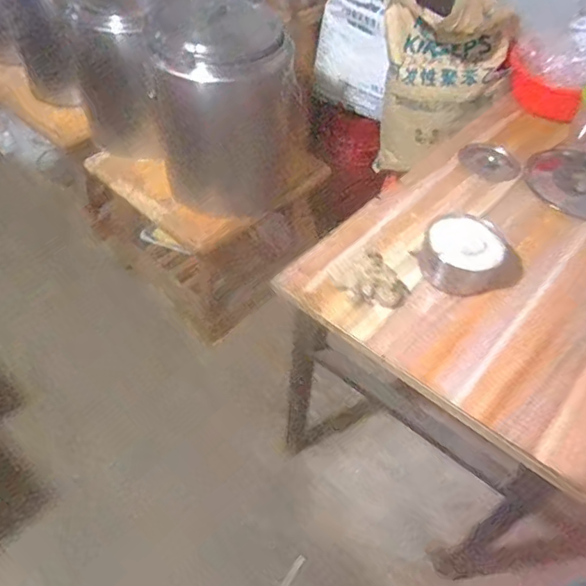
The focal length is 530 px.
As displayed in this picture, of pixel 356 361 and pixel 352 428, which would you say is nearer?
pixel 356 361

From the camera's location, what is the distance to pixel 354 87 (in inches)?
67.94

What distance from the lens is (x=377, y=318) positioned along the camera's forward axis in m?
0.901

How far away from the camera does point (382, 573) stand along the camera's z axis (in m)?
1.381

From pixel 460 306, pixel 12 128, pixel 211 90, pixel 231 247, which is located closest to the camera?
pixel 460 306

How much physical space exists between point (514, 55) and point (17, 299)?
154.5 cm

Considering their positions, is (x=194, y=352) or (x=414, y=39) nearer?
(x=414, y=39)

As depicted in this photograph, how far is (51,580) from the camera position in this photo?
4.265 ft

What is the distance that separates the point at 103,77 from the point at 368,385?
1.119 meters

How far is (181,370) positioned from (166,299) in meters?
0.238

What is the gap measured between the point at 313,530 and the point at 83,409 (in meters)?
0.768

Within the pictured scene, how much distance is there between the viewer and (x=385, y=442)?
1463 mm

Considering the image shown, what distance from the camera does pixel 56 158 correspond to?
6.268 ft

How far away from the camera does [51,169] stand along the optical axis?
1.907 m

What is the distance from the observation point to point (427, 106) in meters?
1.454

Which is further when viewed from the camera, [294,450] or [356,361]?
[294,450]

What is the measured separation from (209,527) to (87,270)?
34.95 inches

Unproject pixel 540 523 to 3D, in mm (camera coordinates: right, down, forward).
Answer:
(510, 475, 1060)

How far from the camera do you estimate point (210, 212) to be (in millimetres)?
1501

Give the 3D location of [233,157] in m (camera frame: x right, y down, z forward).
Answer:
(-0.150, -0.344, 1.382)

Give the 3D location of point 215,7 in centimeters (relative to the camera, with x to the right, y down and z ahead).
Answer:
(-17.4, -63.7, 123.5)

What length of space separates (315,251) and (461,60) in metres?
0.730

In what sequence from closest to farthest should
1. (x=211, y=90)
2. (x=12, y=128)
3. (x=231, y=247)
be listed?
(x=211, y=90) → (x=231, y=247) → (x=12, y=128)
